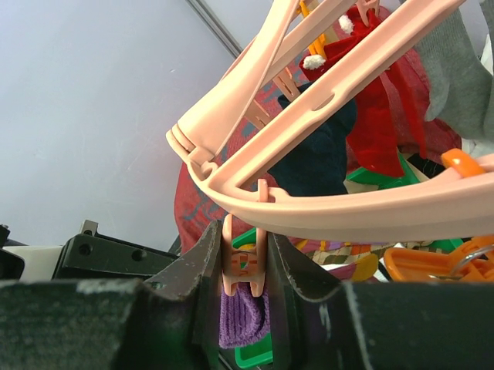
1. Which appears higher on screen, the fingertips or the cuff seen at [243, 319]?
The fingertips are higher in the frame.
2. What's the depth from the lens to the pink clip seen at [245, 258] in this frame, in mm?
About 126 mm from the camera.
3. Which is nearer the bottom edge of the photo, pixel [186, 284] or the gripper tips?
Pixel [186, 284] is nearer the bottom of the photo than the gripper tips.
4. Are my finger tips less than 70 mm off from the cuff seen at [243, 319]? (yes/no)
Yes.
